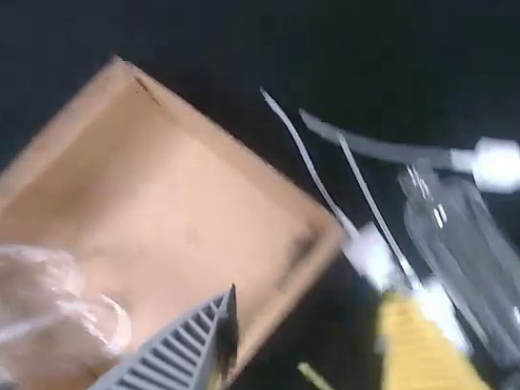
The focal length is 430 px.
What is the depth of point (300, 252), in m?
0.263
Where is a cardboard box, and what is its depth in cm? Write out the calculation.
Pixel: (169, 212)
Endpoints: (108, 294), (228, 134)
Apparent size = sqrt((228 - 108)^2 + (294 - 134)^2) = 200 px
Actual size: about 12.8 cm
Depth = focal length * actual size / apparent size = 430 * 12.8 / 200 = 27.5 cm
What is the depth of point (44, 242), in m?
0.284
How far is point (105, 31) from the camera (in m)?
0.306
